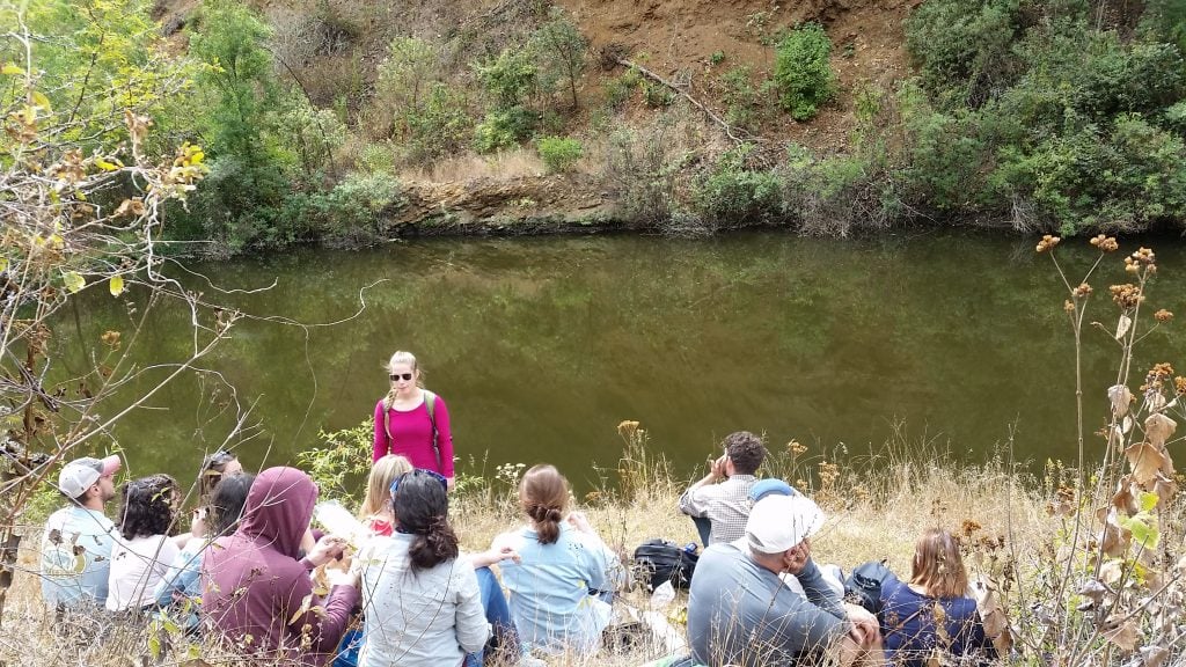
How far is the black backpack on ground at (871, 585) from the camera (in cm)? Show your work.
Edges: (883, 560), (858, 604)
True size ~ 19.8 cm
Apparent size = sqrt((883 - 858)**2 + (604 - 560)**2) = 51 px
Focal length ~ 800 px
Depth = focal length * true size / apparent size = 800 * 19.8 / 51 = 310.6 cm
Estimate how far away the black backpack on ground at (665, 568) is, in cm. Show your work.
Edges: (632, 557), (698, 557)
True size ~ 33.0 cm
Apparent size = 698 - 632 = 66 px
Depth = focal length * true size / apparent size = 800 * 33.0 / 66 = 400.0 cm
